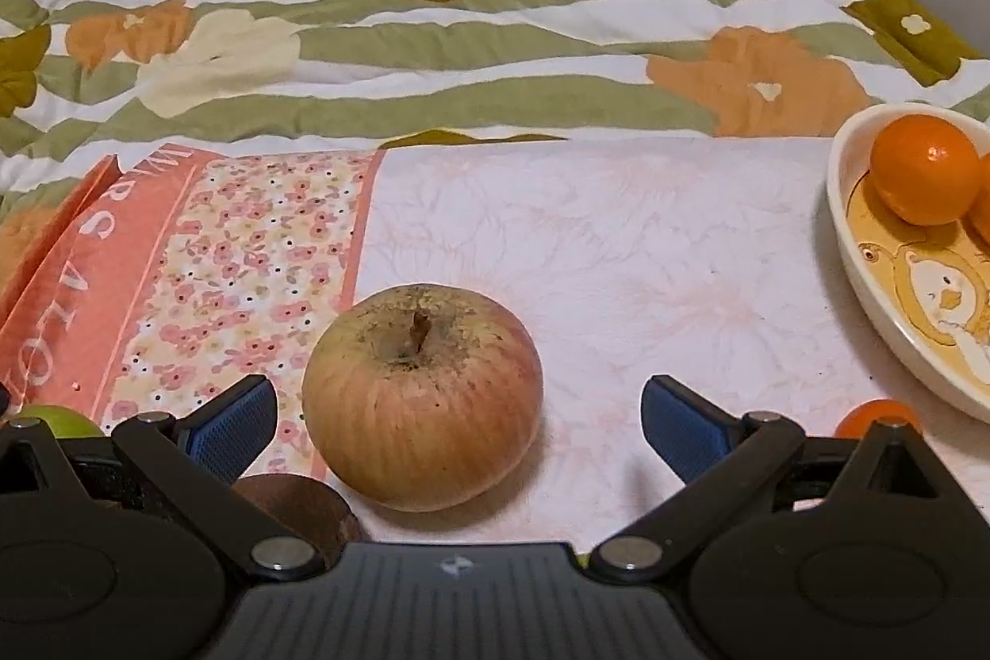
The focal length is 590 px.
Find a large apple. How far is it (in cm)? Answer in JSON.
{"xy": [423, 406], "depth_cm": 15.3}
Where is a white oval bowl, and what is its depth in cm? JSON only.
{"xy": [866, 301], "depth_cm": 19.4}
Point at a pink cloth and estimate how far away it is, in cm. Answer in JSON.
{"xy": [643, 245], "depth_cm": 25.3}
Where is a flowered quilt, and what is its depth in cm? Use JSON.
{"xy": [447, 13], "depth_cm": 74.1}
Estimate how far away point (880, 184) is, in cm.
22.9
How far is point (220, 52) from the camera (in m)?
0.77
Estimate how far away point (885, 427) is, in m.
0.07
